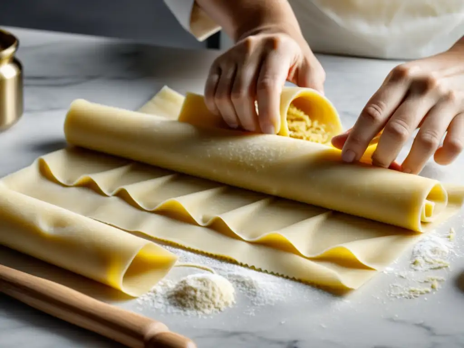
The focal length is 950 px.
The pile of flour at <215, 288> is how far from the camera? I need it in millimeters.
Roughly 730 mm from the viewpoint.
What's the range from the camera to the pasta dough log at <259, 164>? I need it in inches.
It's about 34.1 in away.
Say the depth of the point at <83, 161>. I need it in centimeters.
Maybe 93.1 cm.
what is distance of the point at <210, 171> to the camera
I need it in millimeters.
Somewhere near 883 mm.
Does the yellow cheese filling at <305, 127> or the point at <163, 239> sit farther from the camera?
The yellow cheese filling at <305, 127> is the more distant one.
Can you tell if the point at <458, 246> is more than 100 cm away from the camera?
no
